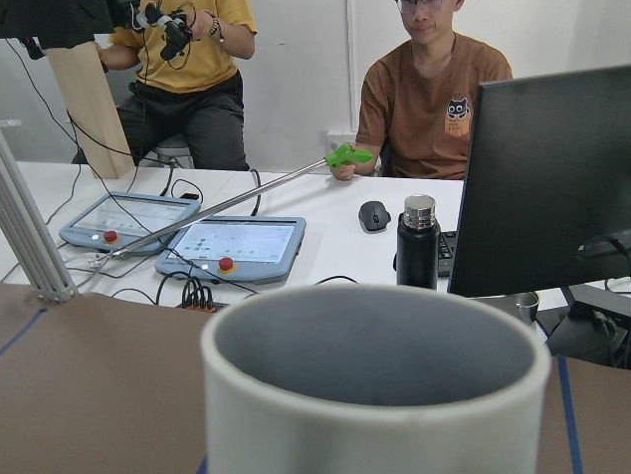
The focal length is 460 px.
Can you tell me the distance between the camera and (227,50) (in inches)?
62.62

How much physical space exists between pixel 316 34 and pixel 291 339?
2401 mm

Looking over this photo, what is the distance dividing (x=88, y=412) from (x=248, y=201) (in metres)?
0.70

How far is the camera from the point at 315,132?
2.61 m

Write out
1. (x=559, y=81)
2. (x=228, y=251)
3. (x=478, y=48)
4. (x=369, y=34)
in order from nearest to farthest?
(x=559, y=81) < (x=228, y=251) < (x=478, y=48) < (x=369, y=34)

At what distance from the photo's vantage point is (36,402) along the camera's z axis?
62.3 cm

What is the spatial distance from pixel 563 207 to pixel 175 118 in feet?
4.70

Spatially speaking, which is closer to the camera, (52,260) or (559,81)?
(559,81)

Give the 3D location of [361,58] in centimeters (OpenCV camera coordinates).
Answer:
(23.3, -90.2, 231.7)

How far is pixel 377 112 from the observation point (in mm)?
1519

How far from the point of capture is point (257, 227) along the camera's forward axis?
1080 millimetres

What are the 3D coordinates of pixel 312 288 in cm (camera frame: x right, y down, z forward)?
(-0.1, 1.7, 15.1)

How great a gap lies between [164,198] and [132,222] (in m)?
0.12

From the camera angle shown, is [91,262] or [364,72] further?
[364,72]

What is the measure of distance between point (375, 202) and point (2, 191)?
2.445ft

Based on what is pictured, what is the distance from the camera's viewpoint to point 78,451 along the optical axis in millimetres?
556

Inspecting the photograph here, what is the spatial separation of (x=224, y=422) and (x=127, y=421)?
569mm

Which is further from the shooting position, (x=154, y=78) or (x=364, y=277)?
(x=154, y=78)

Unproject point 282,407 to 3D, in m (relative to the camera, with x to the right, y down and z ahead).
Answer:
(-0.006, 0.033, 0.089)

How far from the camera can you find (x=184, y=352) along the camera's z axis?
0.68 m

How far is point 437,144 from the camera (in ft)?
4.82

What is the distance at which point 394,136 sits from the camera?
153.4 cm

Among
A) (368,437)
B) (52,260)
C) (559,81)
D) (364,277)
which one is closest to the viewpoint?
(368,437)
